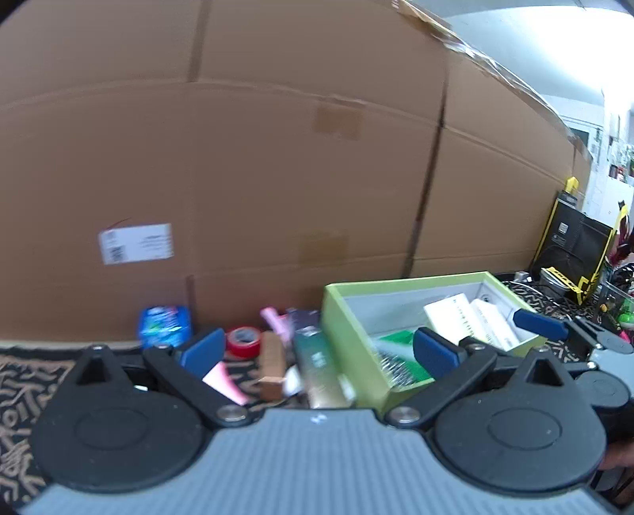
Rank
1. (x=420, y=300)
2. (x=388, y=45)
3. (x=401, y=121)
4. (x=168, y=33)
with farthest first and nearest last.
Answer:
(x=420, y=300), (x=401, y=121), (x=388, y=45), (x=168, y=33)

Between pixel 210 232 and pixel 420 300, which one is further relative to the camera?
pixel 420 300

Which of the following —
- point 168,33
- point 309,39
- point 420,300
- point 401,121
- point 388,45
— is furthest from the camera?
point 420,300

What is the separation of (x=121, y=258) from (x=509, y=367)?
352mm

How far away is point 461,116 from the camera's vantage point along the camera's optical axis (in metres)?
0.39

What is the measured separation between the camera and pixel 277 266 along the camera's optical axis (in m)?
0.38

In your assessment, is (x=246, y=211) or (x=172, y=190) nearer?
(x=172, y=190)

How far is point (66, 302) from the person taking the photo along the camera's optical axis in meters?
0.26

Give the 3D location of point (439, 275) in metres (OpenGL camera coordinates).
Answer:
(0.231, -0.033, -0.532)

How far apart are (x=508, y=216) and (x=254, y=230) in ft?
1.78

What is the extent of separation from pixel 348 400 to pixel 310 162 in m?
0.26

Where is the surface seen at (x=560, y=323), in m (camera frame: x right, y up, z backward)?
(0.205, -0.056, -0.183)

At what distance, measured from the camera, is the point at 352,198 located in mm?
381

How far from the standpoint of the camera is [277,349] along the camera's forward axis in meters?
0.32

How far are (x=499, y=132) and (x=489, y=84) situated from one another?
0.319ft

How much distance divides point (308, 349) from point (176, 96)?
301 millimetres

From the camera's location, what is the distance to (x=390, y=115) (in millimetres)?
347

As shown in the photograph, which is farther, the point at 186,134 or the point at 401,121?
the point at 401,121

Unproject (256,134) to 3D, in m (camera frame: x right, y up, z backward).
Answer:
(-0.066, 0.131, -0.291)

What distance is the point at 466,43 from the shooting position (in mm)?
326

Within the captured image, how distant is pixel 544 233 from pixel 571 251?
10.4 cm

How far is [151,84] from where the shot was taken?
217mm

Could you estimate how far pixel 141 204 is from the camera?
269 mm
